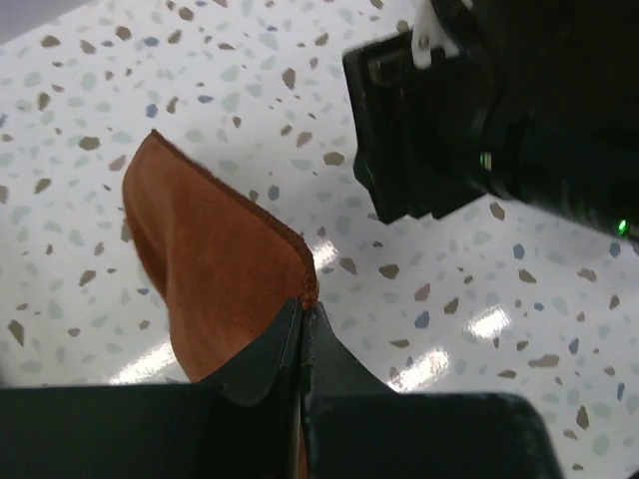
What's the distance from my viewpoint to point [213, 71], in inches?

16.3 inches

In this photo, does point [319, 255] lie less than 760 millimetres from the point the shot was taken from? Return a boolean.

true

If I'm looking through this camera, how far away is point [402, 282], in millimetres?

381 millimetres

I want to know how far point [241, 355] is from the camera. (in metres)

0.090 metres

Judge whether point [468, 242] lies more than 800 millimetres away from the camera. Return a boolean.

false

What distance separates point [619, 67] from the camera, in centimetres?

9.1 centimetres

